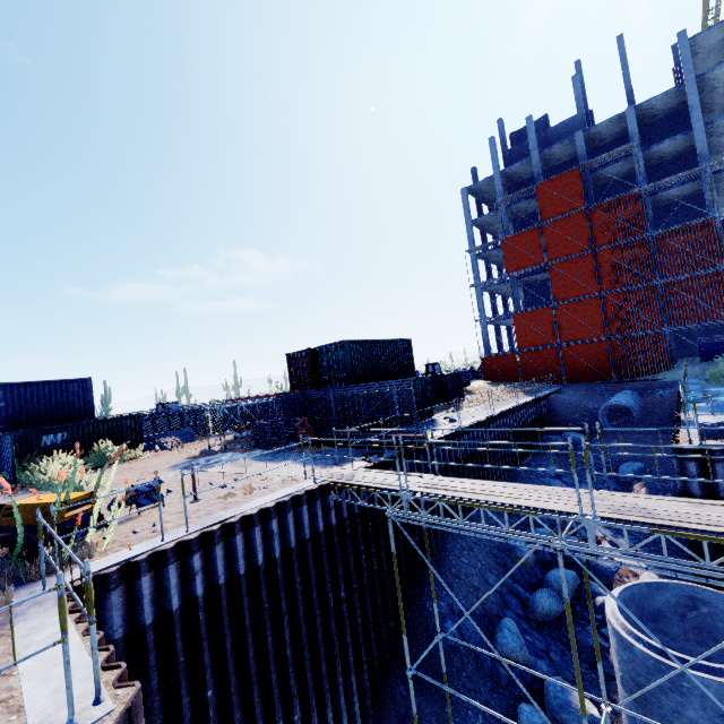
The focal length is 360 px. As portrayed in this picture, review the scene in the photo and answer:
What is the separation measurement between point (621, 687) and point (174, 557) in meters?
10.8

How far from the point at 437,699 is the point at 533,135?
149ft

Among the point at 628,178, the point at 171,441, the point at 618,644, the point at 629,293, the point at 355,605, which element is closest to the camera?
the point at 618,644

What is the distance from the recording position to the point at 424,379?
73.0ft

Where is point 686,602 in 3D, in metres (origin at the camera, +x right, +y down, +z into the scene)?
(8.58, 6.36, 9.58)

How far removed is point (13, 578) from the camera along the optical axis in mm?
6969

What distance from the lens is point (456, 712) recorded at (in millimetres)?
10586

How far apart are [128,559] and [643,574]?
696 inches

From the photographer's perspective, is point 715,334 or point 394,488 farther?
point 715,334

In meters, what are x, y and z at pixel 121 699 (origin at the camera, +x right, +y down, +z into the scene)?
(-2.48, 3.49, 3.74)

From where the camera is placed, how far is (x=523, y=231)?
36.6m

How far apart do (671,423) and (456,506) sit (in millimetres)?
16295

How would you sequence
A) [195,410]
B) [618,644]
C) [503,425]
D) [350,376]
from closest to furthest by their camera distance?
[618,644]
[350,376]
[503,425]
[195,410]

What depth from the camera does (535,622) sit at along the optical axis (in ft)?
43.1

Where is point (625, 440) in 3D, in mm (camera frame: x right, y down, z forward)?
(16609, 4965, 22859)

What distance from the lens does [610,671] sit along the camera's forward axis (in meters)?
11.5

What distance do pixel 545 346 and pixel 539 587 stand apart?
26.2 metres

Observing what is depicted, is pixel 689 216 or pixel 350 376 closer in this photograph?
pixel 350 376

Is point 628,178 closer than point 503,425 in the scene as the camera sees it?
No

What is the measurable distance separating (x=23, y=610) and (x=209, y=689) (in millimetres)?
4203

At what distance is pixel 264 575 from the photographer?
29.3 feet

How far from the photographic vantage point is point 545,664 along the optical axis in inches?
457

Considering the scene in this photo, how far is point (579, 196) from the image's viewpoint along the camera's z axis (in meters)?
33.2
